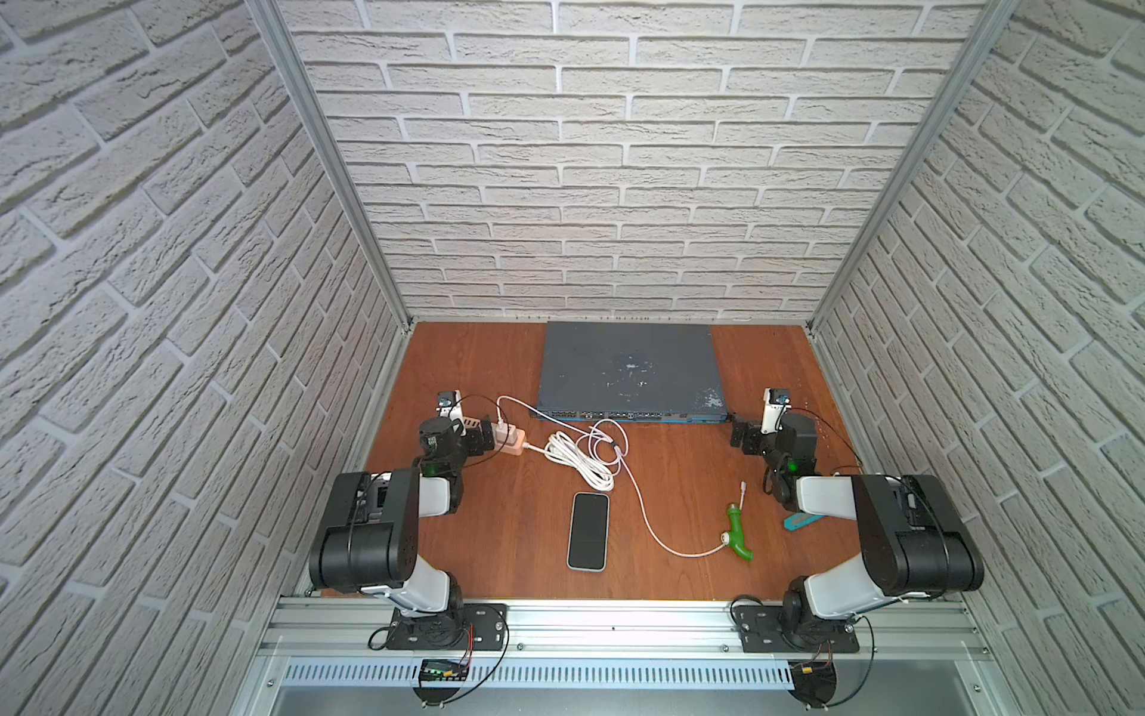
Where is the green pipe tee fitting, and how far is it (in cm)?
(736, 534), 84.7 cm
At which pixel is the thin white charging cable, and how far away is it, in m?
(619, 461), 0.951 m
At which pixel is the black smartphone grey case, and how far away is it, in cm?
(588, 548), 83.6 cm
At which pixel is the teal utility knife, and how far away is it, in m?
(798, 520), 0.880 m
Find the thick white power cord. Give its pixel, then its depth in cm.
(560, 447), 93.3 cm
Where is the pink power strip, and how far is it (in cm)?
(516, 448), 95.0 cm
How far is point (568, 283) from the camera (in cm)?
117.0
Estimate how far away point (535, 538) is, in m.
0.86
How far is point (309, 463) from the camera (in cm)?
85.6
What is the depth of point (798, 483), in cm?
68.9
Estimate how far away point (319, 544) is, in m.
0.46
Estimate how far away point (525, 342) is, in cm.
118.7
